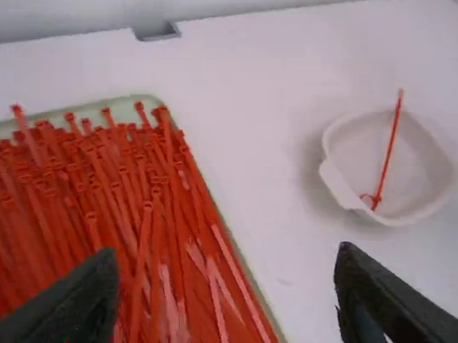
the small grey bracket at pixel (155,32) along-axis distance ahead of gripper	43 centimetres.
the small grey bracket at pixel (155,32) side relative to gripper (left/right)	Left.
